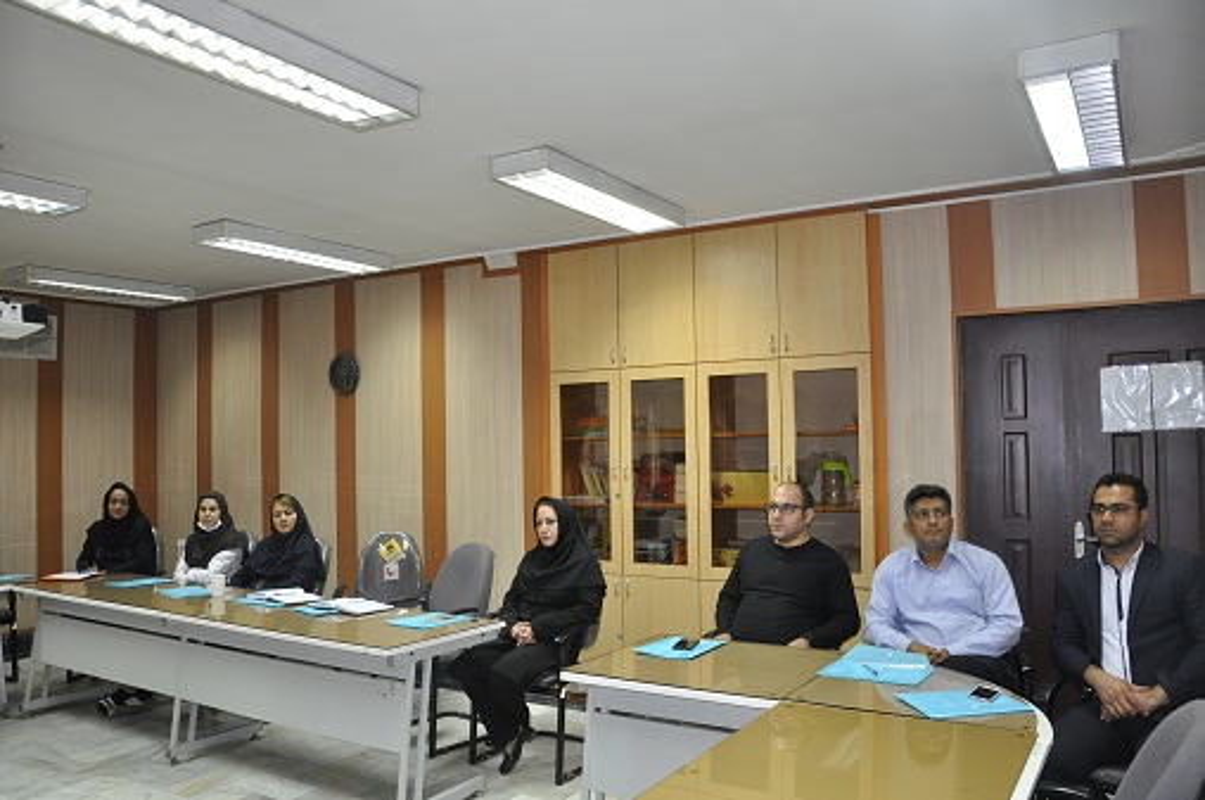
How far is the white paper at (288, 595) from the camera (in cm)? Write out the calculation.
Edge pixels: (246, 598), (318, 595)
True size: about 38.3 cm
Size in pixels = sqrt((318 - 246)^2 + (598 - 595)^2) = 72 px
Focal length: about 900 px
Depth = focal length * true size / size in pixels = 900 * 38.3 / 72 = 478.8 cm
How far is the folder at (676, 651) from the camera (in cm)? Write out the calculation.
Edge pixels: (634, 652), (726, 642)
True size: about 36.2 cm
Size in pixels = sqrt((726 - 634)^2 + (652 - 642)^2) = 93 px
Depth = focal length * true size / size in pixels = 900 * 36.2 / 93 = 350.3 cm
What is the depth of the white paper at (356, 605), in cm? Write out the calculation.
Edge pixels: (309, 605), (393, 607)
True size: about 42.1 cm
Size in pixels = sqrt((393 - 309)^2 + (607 - 605)^2) = 84 px
Depth = focal length * true size / size in pixels = 900 * 42.1 / 84 = 451.1 cm
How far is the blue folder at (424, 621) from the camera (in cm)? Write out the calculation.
Edge pixels: (387, 620), (471, 620)
True size: about 38.1 cm
Size in pixels = 471 - 387 = 84 px
Depth = focal length * true size / size in pixels = 900 * 38.1 / 84 = 408.2 cm
